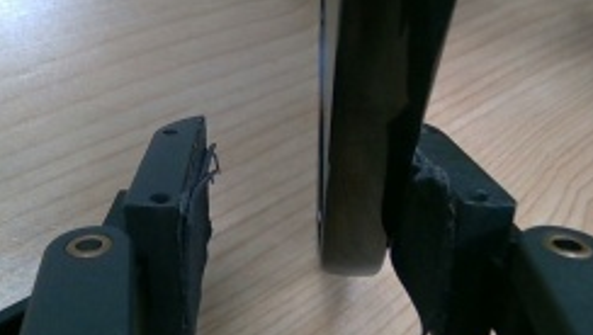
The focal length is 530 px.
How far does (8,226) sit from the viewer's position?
0.112 meters

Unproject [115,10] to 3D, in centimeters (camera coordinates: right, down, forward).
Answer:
(-5.7, -4.9, 16.0)

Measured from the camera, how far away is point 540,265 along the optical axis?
69 mm

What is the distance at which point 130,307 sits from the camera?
5.9cm

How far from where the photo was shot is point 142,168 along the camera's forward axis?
0.082 metres

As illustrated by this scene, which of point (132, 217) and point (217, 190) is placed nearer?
point (132, 217)

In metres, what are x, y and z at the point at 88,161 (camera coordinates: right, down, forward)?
(-0.052, -0.001, 0.128)

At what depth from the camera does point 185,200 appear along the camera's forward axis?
0.256 feet

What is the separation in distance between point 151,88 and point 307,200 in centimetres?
5.4

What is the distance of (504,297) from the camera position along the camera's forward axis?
78mm

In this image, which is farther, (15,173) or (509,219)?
(15,173)

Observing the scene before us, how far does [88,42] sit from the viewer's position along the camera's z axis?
0.149 m

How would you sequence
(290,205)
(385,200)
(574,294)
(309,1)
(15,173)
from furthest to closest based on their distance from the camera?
(309,1)
(290,205)
(15,173)
(385,200)
(574,294)

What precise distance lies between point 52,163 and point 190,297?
0.065 metres

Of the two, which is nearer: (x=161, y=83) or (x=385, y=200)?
(x=385, y=200)

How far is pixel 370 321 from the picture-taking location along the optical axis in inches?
5.05

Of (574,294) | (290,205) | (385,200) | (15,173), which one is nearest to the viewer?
(574,294)

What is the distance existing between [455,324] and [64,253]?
0.187ft

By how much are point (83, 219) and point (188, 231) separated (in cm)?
5.3

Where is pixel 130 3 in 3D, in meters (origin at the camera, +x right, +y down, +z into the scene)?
(-0.054, -0.053, 0.164)

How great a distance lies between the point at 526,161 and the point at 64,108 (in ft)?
0.469

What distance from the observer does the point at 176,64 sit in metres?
0.155
